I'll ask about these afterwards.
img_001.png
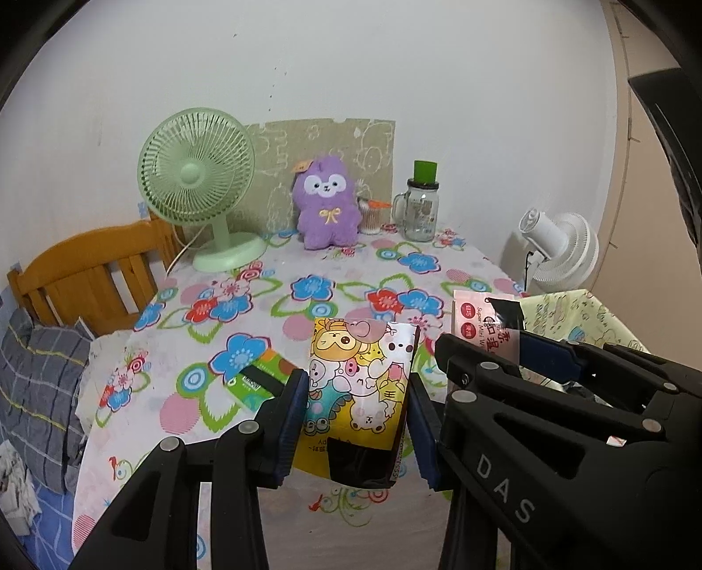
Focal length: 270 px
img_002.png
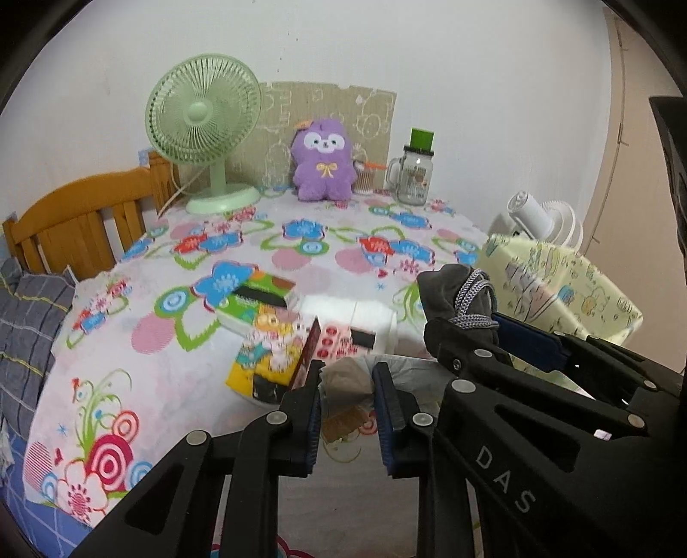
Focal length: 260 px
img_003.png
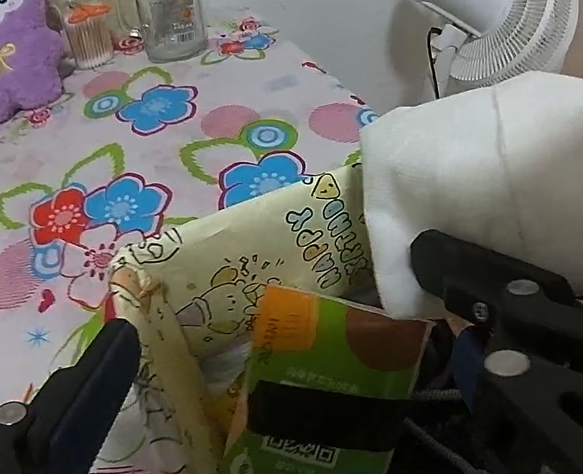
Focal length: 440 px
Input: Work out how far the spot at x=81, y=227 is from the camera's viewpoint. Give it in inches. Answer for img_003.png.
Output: 11.9 inches
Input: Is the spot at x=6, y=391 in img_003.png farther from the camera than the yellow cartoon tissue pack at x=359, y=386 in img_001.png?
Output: yes
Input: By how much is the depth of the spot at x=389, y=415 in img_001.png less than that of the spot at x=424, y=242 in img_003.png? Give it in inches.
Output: 0.9 inches
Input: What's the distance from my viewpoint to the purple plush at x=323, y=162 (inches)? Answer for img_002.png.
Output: 19.9 inches
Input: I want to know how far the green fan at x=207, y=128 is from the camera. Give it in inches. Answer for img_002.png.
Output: 12.9 inches
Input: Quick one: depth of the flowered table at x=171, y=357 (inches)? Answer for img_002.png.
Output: 7.9 inches
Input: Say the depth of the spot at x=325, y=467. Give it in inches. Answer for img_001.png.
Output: 3.5 inches
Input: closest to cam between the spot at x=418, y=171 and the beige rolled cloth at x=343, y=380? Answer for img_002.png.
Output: the beige rolled cloth at x=343, y=380
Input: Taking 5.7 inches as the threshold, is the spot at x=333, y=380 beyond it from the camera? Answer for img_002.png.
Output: no
